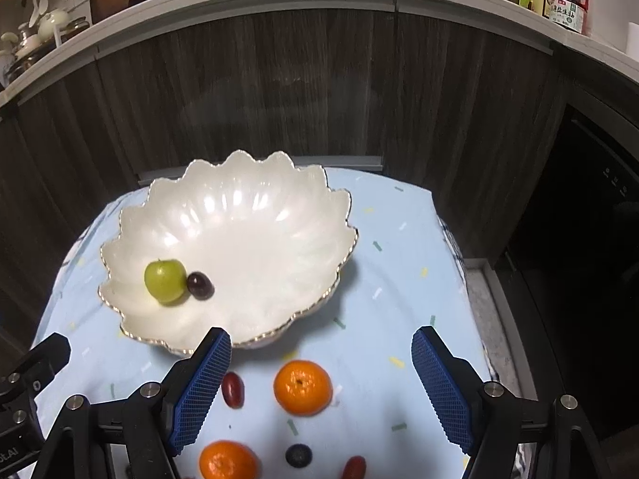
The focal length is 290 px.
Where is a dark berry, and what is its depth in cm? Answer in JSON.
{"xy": [200, 288], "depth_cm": 28.1}
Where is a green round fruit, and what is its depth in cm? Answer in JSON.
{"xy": [164, 277], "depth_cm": 26.2}
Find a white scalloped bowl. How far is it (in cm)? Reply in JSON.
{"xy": [265, 228], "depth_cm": 36.1}
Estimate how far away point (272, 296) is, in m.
0.295
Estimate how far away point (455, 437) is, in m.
0.068
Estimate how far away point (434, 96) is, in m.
0.464
